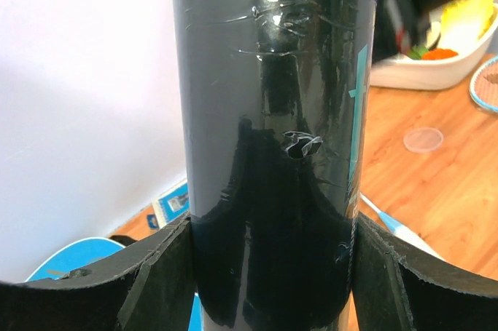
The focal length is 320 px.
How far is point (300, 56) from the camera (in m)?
0.083
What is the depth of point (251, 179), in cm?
9.4
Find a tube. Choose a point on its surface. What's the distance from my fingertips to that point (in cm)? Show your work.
Where the fingertips would meet: at (275, 214), depth: about 14.9 cm
Tube: at (275, 54), depth: about 8.2 cm
Ahead = object depth - fingertip depth = 8.2 - 14.9 = -6.7 cm
Right of the fingertips: about 0.1 cm
Down from the fingertips: about -5.0 cm
Total distance = sqrt(ahead^2 + right^2 + down^2) = sqrt((-6.7)^2 + 0.1^2 + (-5.0)^2) = 8.4 cm
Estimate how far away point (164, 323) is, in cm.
9.8
